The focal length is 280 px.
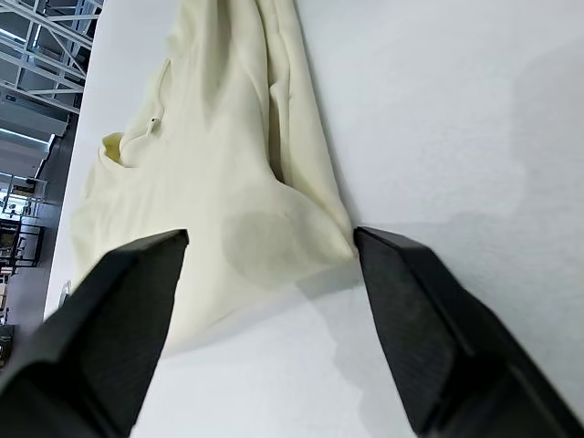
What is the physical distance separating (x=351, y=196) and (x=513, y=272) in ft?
0.18

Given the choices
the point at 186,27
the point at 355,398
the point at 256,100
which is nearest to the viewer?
the point at 355,398

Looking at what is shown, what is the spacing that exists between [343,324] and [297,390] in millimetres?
36

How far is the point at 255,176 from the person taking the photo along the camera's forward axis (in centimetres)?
11.5

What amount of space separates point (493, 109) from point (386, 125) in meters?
0.03

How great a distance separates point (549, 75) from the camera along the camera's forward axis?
7.5cm

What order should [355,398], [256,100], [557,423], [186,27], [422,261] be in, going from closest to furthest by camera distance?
[557,423]
[422,261]
[355,398]
[256,100]
[186,27]

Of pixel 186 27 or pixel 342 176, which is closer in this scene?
pixel 342 176

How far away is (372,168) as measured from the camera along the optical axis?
0.10m

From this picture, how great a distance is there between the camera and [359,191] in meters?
0.10

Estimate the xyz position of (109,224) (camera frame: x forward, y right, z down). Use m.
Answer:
(0.258, -0.169, -0.007)

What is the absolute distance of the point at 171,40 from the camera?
0.22m

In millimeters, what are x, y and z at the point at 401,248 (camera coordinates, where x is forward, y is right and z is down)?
(68, 27, 4)

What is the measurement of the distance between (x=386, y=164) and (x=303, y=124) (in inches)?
1.65

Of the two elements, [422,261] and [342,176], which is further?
[342,176]

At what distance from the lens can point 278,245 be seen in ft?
0.34

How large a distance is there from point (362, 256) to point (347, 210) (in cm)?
2.4

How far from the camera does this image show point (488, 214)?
0.262 feet

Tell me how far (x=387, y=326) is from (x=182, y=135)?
0.633ft

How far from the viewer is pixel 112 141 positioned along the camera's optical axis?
0.32 metres

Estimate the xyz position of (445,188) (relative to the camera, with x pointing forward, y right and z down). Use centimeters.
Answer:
(8.7, 4.9, -1.4)

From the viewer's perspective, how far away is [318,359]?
0.364 feet

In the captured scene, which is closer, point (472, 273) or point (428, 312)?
point (428, 312)
